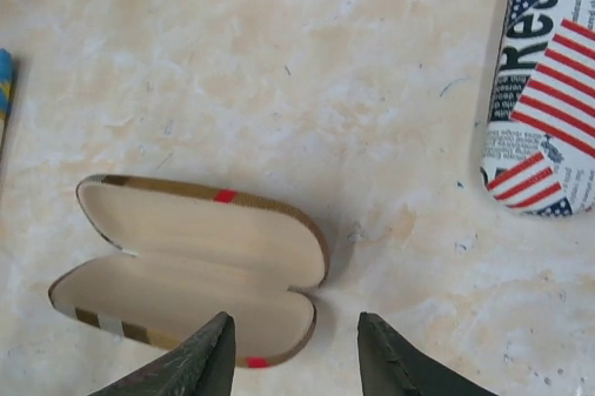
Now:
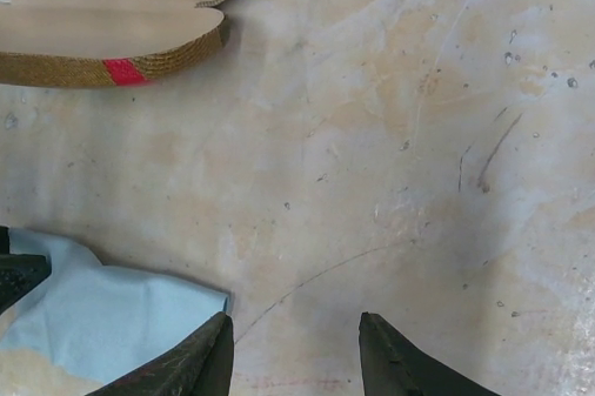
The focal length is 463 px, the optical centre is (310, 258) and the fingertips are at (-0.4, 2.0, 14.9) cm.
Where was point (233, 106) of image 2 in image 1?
[311, 360]
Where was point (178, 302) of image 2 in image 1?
out of view
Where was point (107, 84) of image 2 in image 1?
[243, 366]
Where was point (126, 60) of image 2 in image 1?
[260, 357]
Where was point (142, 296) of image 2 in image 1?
out of view
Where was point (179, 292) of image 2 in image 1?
out of view
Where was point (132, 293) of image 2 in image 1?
out of view
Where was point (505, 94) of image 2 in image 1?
[504, 382]
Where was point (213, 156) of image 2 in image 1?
[293, 394]
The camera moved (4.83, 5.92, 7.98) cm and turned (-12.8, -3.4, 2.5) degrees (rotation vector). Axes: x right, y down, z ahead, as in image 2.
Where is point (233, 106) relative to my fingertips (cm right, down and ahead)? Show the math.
In image 1: (311, 360)
Lens distortion: small
Without the rotation = (311, 360) rotated by (12.8, 3.4, -2.5) degrees = (340, 254)
Parallax in y = 254 - 106 = 148 px
Pixels from centre = 254 - 258 = -4 px
Depth = (focal length * move down - pixels from centre * move ahead) / parallax = (463 * 5.92 - (-4) * 7.98) / 148 = (2740.96 - (-31.92)) / 148 = 2772.88 / 148 = 18.7 cm
Right of the camera = (x - centre x) * depth / focal length = (233 - 310) * 18.7 / 463 = -3.1 cm
Down from the camera = (y - centre y) * depth / focal length = (106 - 258) * 18.7 / 463 = -6.1 cm
Offset = (right, down, depth) - fingertips = (-3.1, -6.1, 18.7) - (-0.4, 2.0, 14.9) = (-2.7, -8.1, 3.8) cm
Is that point where the fingertips would close? no
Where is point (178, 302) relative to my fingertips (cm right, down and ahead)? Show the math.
In image 1: out of view, so can't triangulate
Estimated depth ≈ 19.7 cm
Right of the camera = (x - centre x) * depth / focal length = (178 - 310) * 19.7 / 463 = -5.6 cm
Down from the camera = (y - centre y) * depth / focal length = (302 - 258) * 19.7 / 463 = 1.9 cm
Offset = (right, down, depth) - fingertips = (-5.6, 1.9, 19.7) - (-0.4, 2.0, 14.9) = (-5.2, -0.1, 4.8) cm
Is that point where the fingertips would close? no
